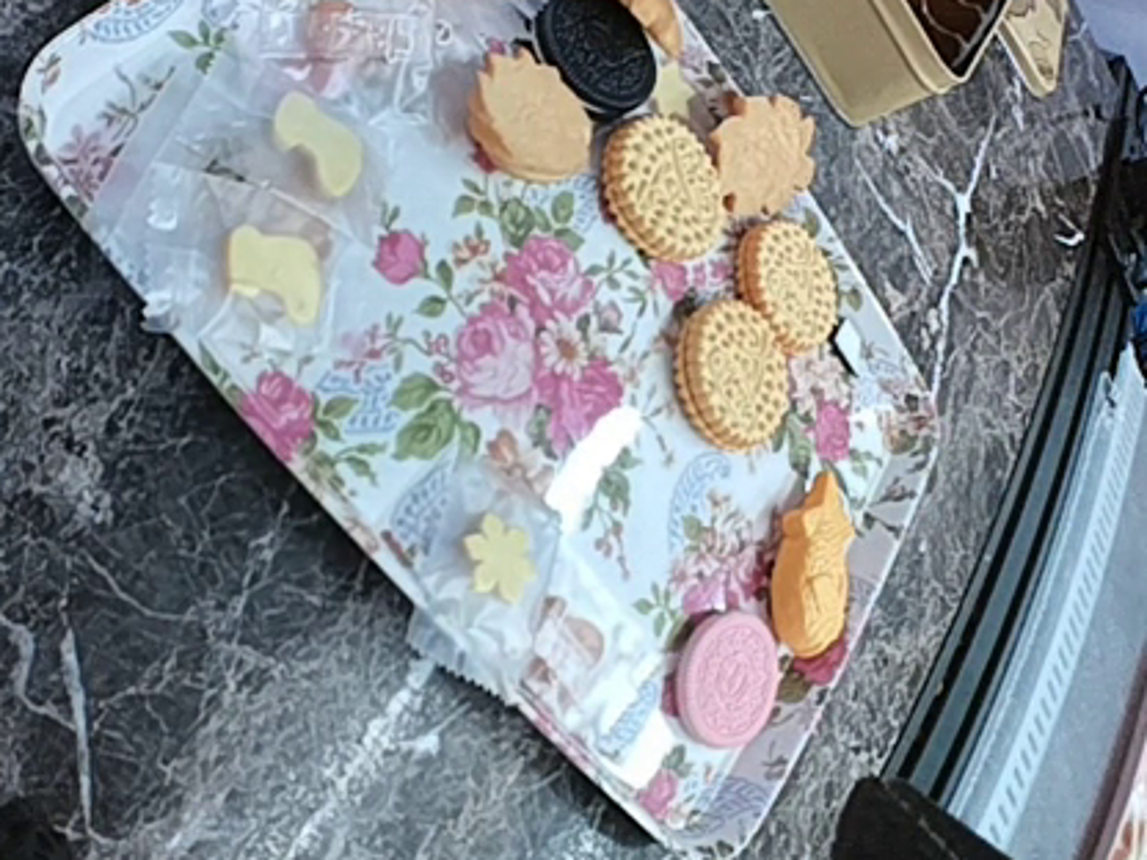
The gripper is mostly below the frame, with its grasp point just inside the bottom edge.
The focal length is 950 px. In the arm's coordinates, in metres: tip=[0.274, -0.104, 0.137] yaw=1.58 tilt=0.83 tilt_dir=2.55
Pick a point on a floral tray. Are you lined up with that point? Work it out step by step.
Floral tray: pixel (497, 329)
Going straight down, the gripper lands at: (167, 714)
Error right in the image ~ 0.088 m
Error up in the image ~ 0.098 m
Image right, in the arm's axes = (cos(yaw), sin(yaw)) = (cos(1.58), sin(1.58)) = (-0.009, 1.000)
Image up, in the arm's axes = (-sin(yaw), cos(yaw)) = (-1.000, -0.009)
Move = error right * image right + error up * image up = 0.088 * (-0.009, 1.000) + 0.098 * (-1.000, -0.009) = (-0.099, 0.087) m
Target = tip + move = (0.274, -0.104) + (-0.099, 0.087) = (0.175, -0.017) m
Distance to move = sqrt((-0.099)**2 + 0.087**2) = 0.132 m
Lined up (within 0.02 m)? 0.132 >= 0.02, so no
